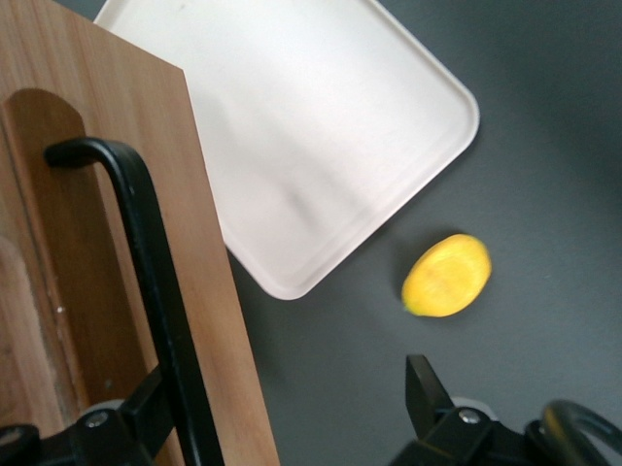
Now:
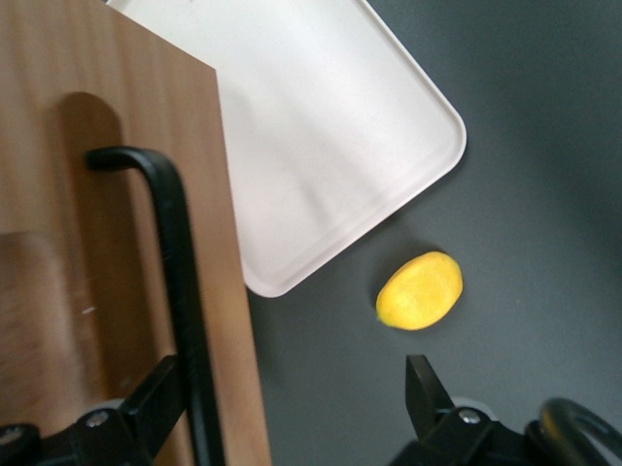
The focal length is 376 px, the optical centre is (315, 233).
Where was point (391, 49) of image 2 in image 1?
[391, 34]
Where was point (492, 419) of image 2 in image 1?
on the gripper
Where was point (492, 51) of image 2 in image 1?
[495, 25]
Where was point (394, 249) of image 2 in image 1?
[414, 236]
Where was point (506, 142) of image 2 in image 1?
[519, 114]
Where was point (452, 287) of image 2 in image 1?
[480, 269]
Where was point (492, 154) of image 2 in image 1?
[505, 129]
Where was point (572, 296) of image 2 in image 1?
[605, 265]
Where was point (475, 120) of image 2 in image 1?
[484, 96]
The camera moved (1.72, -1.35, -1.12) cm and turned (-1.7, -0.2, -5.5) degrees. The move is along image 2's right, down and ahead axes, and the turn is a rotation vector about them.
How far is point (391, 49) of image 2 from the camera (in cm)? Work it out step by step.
Same point in image 1: (391, 34)
Lens distortion: small
With the camera's turn undone = (391, 34) rotated by (1.7, 0.2, 5.5) degrees = (413, 28)
Disparity in x = 413 - 391 = 22 px
Pixels from centre = 413 - 315 = 98 px
Depth = (focal length * move right - pixels from centre * move ahead) / disparity = (376 * 1.72 - 98 * (-1.12)) / 22 = (646.72 - (-109.76)) / 22 = 756.48 / 22 = 34.4 cm
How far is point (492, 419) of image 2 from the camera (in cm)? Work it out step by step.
Same point in image 1: it moves with the camera, so can't triangulate
Estimated depth: about 9.5 cm
